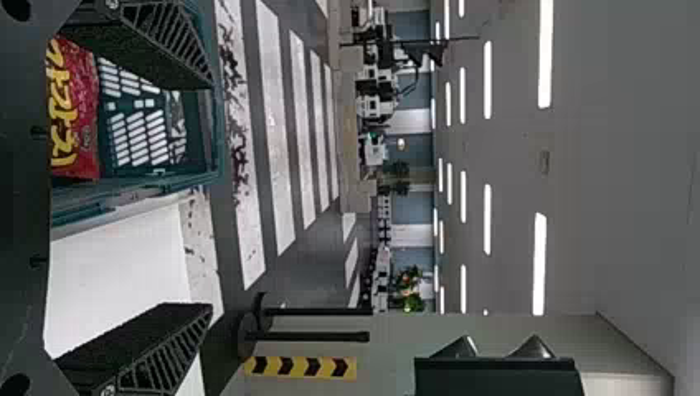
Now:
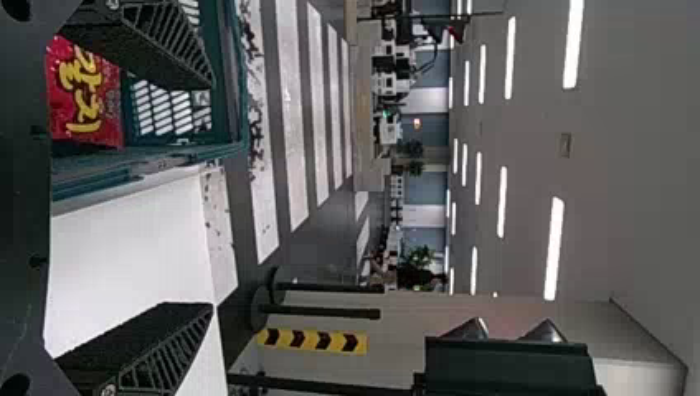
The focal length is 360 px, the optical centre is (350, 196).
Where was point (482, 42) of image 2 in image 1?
[461, 65]
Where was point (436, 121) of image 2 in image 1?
[421, 141]
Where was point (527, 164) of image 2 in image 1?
[509, 181]
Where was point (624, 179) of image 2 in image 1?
[601, 193]
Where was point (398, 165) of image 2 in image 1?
[385, 186]
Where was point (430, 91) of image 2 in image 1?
[413, 112]
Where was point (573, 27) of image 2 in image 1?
[544, 50]
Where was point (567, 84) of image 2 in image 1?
[542, 104]
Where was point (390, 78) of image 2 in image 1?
[373, 101]
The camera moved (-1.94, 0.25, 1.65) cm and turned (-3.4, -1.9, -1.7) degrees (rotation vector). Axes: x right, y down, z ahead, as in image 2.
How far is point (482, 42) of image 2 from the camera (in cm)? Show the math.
In image 1: (461, 65)
Lens distortion: small
Without the rotation = (461, 65) rotated by (3.4, 1.9, 1.7) degrees = (481, 42)
Shift in x = 481 - 482 = -1 px, too small to triangulate
Depth ≈ 777.3 cm
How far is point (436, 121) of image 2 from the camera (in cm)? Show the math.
In image 1: (421, 141)
Lens distortion: small
Without the rotation = (421, 141) rotated by (3.4, 1.9, 1.7) degrees = (436, 121)
Shift in x = 436 - 436 = 0 px, too small to triangulate
Depth ≈ 1191.2 cm
